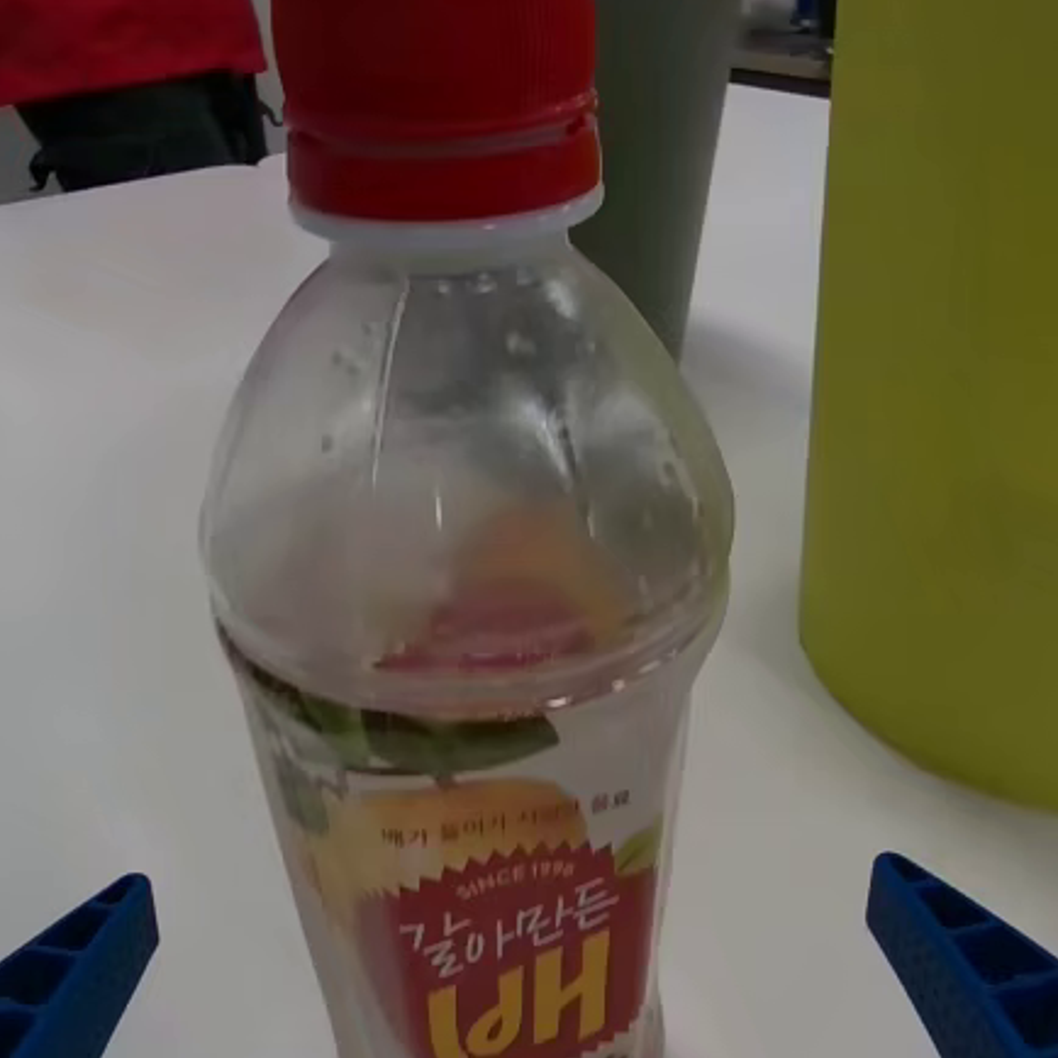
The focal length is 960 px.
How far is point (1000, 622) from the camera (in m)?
0.243
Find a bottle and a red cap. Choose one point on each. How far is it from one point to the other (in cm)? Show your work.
Bottle: at (466, 561), depth ≈ 9.6 cm
Red cap: at (418, 69), depth ≈ 7.9 cm
Gap across the image ≈ 4.0 cm
Depth gap = 9.6 - 7.9 = 1.7 cm
Total distance = sqrt(gap across the image^2 + depth gap^2) = sqrt(4.0^2 + 1.7^2) = 4.3 cm
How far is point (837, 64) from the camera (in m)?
0.231
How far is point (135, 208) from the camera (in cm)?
82.1
